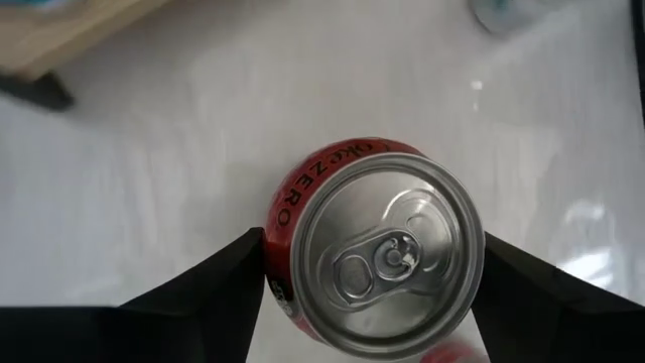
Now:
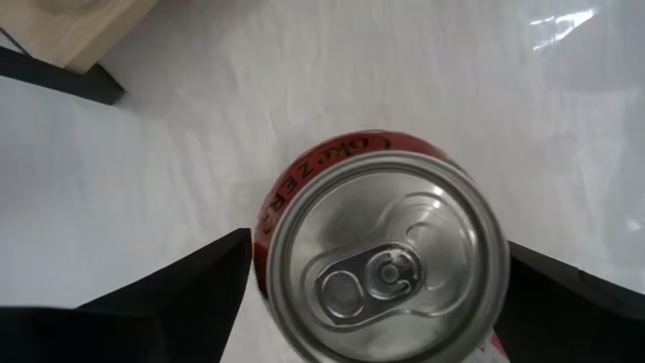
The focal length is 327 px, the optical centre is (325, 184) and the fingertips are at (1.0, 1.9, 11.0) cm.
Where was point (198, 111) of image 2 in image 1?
[151, 130]
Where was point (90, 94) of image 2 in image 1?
[36, 99]
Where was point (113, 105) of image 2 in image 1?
[59, 113]
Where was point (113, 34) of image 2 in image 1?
[75, 48]
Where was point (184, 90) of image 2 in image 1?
[140, 108]
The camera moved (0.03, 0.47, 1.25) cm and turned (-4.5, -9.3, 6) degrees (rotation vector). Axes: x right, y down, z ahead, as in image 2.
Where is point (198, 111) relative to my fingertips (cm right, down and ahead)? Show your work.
Same point in image 1: (151, 130)
Lens distortion: small
Without the rotation = (151, 130) rotated by (4.5, 9.3, -6) degrees = (207, 123)
Disparity in y = 123 - 111 = 12 px
Pixels from centre = 123 - 184 = -61 px
Depth = (focal length * move down - pixels from centre * move ahead) / disparity = (327 * 0.47 - (-61) * 1.25) / 12 = (153.69 - (-76.25)) / 12 = 229.94 / 12 = 19.2 cm
Right of the camera = (x - centre x) * depth / focal length = (198 - 325) * 19.2 / 327 = -7.5 cm
Down from the camera = (y - centre y) * depth / focal length = (111 - 184) * 19.2 / 327 = -4.3 cm
From the fingertips = (right, down, depth) - fingertips = (-7.5, -4.3, 19.2) - (1.0, 1.9, 11.0) = (-8.5, -6.2, 8.2) cm
Between the fingers? no
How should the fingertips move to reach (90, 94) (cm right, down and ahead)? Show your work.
Same point in image 1: (36, 99)
Lens distortion: small
Without the rotation = (36, 99) rotated by (4.5, 9.3, -6) degrees = (108, 108)
Disparity in x = 108 - 90 = 18 px
Pixels from centre = 108 - 325 = -217 px
Depth = (focal length * move right - pixels from centre * move ahead) / disparity = (327 * 0.03 - (-217) * 1.25) / 18 = (9.81 - (-271.25)) / 18 = 281.06 / 18 = 15.6 cm
Right of the camera: about -11.4 cm
Down from the camera: about -4.4 cm
From the fingertips = (right, down, depth) - fingertips = (-11.4, -4.4, 15.6) - (1.0, 1.9, 11.0) = (-12.4, -6.3, 4.6) cm
Between the fingers? no
